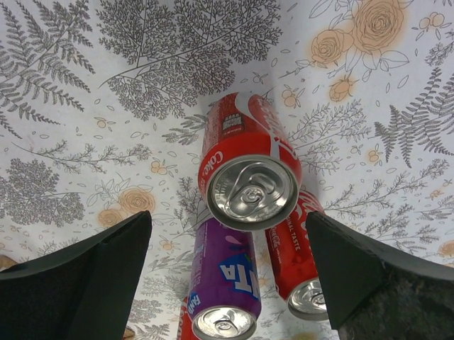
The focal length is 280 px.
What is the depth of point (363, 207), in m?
0.32
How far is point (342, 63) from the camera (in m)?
0.23
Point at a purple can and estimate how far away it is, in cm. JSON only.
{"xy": [224, 304], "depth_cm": 21.8}
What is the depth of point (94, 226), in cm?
32.0
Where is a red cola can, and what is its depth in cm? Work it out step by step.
Position in the image: (250, 170)
Endpoints: (198, 186), (288, 141)
Size in the image = sqrt((288 - 198)^2 + (186 - 141)^2) = 101 px
Physical size: about 6.0 cm
Distance from the camera = focal length * physical size / size in the image = 280 * 6.0 / 101 = 16.6 cm
